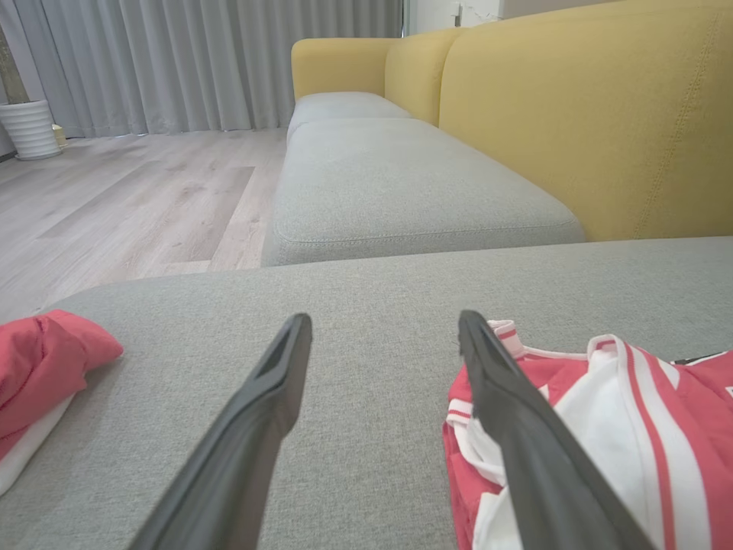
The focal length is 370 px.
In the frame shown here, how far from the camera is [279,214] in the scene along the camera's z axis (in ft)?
2.225

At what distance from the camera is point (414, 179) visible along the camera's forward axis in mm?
726

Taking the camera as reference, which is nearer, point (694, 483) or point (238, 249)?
point (694, 483)

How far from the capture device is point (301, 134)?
1260 millimetres

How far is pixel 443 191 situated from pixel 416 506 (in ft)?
1.894

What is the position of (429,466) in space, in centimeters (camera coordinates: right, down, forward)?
(3.6, 10.8, 20.3)

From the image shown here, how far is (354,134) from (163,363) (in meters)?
0.972

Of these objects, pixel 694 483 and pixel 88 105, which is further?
pixel 88 105

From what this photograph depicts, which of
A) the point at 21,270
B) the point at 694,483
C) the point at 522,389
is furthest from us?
the point at 21,270

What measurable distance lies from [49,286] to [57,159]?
209.7 centimetres

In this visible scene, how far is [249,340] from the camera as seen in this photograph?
308mm

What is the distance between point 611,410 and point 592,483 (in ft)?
0.393

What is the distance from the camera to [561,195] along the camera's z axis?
0.762 meters

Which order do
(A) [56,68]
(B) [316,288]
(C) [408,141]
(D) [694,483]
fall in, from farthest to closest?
(A) [56,68] > (C) [408,141] > (B) [316,288] > (D) [694,483]

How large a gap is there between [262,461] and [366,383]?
19.3 centimetres

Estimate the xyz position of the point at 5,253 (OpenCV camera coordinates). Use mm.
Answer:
(-1313, -80, 1361)

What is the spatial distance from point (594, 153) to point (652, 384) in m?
0.648

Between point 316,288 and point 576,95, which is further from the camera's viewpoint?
point 576,95

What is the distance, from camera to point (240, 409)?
72 mm

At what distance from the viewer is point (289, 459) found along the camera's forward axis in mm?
211

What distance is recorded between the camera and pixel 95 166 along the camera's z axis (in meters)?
2.455

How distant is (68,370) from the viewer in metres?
0.241

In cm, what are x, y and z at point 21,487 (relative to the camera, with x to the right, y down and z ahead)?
(-19.8, 12.2, 20.6)
